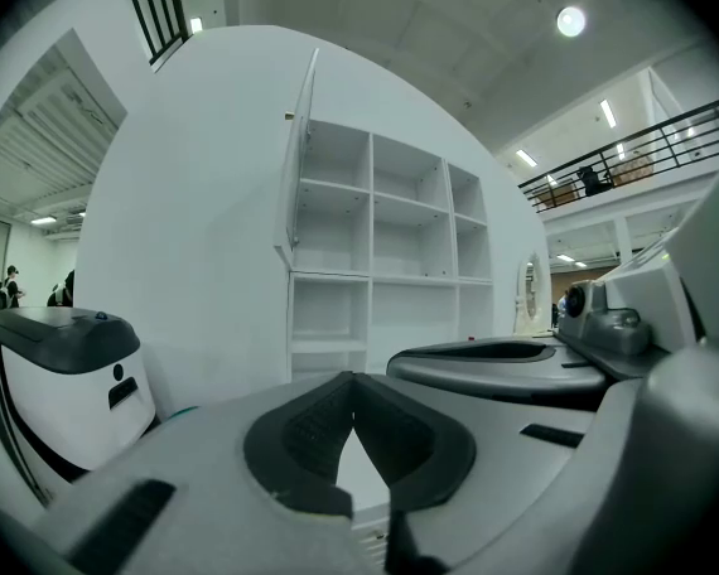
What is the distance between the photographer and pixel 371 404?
0.087 meters

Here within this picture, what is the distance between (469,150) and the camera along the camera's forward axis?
129.0cm

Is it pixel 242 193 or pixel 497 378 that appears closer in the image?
pixel 497 378

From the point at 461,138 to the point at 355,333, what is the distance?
1790mm

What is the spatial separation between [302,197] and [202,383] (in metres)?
0.913

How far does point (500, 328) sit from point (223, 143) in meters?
2.099

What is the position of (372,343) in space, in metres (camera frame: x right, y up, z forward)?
(0.065, -0.271, 0.901)

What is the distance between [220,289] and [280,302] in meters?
0.269

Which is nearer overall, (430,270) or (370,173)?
(370,173)

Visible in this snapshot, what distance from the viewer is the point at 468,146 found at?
4.237ft

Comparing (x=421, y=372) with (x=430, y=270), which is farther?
(x=430, y=270)

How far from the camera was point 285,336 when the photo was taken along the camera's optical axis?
56.8 cm

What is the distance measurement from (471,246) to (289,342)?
103.5cm

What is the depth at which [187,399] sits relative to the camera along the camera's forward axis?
1.972 feet

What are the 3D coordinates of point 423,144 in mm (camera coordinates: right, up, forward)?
(454, 991, 1102)

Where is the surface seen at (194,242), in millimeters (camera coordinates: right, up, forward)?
(-719, 192, 658)

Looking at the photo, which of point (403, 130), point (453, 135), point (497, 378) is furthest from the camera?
point (453, 135)

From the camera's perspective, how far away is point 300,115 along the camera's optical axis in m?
0.322

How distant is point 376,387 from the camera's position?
86mm

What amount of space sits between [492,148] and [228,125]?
16.964ft

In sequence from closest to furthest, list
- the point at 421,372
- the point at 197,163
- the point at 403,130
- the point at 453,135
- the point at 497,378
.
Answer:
the point at 497,378 → the point at 421,372 → the point at 197,163 → the point at 403,130 → the point at 453,135

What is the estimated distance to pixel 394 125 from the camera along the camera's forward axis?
103.5 centimetres

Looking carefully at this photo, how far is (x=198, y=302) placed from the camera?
658mm
